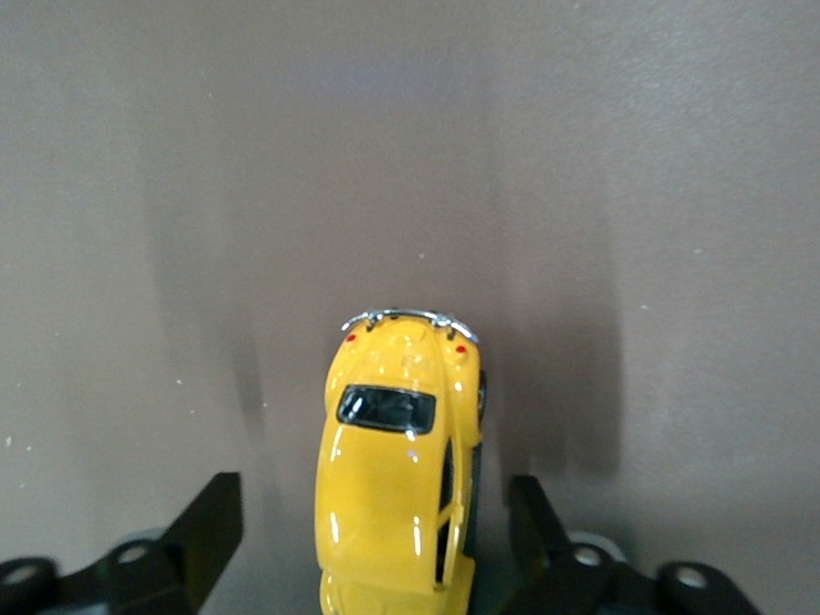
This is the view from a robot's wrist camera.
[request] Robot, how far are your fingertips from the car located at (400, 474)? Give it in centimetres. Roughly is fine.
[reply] 4
